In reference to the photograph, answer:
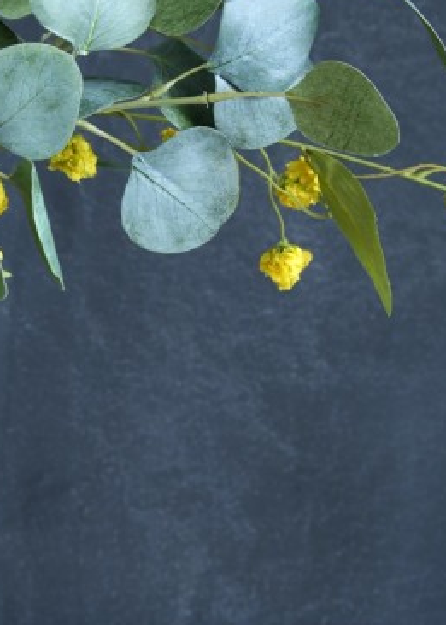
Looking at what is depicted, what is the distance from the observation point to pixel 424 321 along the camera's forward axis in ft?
4.08

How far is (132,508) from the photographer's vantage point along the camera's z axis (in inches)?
48.3

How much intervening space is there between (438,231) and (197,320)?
9.3 inches

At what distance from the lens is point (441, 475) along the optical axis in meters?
1.25

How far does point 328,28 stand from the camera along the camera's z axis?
3.99 feet

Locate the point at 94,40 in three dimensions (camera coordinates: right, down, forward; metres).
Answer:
(-0.05, -0.11, 0.52)

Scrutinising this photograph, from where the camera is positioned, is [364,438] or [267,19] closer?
[267,19]

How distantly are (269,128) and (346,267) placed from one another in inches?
25.0

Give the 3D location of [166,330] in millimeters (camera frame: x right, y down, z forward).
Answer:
(-52, 17, 1221)

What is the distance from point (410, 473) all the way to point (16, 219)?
440 millimetres

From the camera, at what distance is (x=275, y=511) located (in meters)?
1.24

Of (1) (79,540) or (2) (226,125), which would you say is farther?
(1) (79,540)

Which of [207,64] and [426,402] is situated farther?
[426,402]

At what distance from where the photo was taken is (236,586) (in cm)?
124

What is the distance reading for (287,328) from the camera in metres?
1.23

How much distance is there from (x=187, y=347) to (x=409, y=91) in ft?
1.00

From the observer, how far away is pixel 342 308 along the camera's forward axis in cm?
124

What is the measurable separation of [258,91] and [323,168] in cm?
7

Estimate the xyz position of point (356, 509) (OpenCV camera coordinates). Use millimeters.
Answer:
(127, 188, 1247)

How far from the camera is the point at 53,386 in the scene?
1210 millimetres

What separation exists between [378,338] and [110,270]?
0.26 metres
